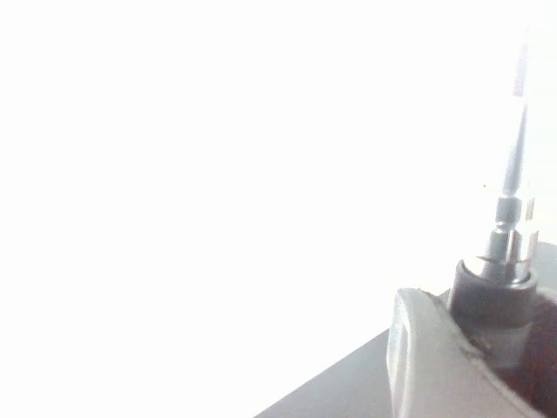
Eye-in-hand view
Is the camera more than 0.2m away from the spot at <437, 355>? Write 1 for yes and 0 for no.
0
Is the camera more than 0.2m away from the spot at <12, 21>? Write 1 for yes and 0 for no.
1
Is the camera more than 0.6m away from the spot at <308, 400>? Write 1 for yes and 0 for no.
0
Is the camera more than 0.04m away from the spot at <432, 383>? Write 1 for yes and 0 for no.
1
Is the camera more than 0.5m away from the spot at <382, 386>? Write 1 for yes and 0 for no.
0
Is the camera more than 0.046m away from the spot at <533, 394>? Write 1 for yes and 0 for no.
1
